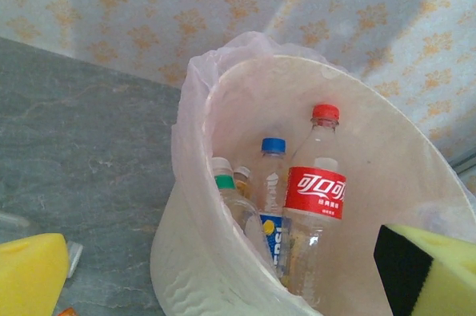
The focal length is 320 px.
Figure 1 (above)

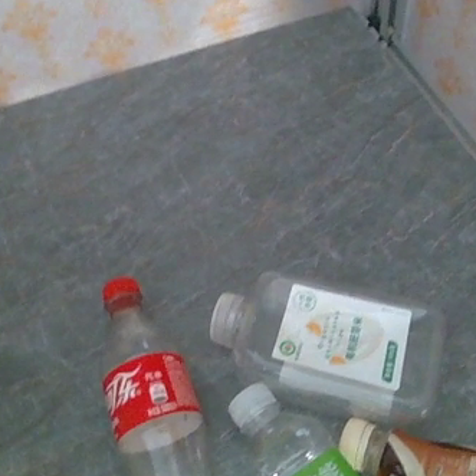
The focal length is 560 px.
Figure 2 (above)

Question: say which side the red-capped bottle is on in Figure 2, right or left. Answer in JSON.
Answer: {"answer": "left"}

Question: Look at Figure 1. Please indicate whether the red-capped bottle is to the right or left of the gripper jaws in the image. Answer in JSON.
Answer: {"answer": "right"}

